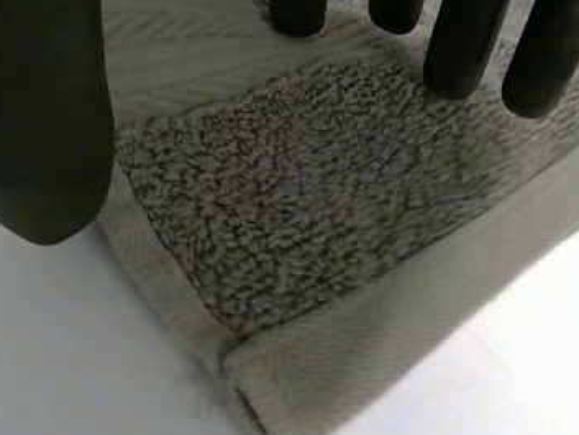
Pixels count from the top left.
The spot at (35, 283) appears at a camera distance of 108 mm.
In the real scene, the spot at (177, 398) and the spot at (473, 396) are separated by 63 mm, point to point.
Between the spot at (533, 402) and the spot at (28, 294), the one more in the foreground is the spot at (28, 294).
The estimated depth of the spot at (422, 388) from the camera is 131 mm.
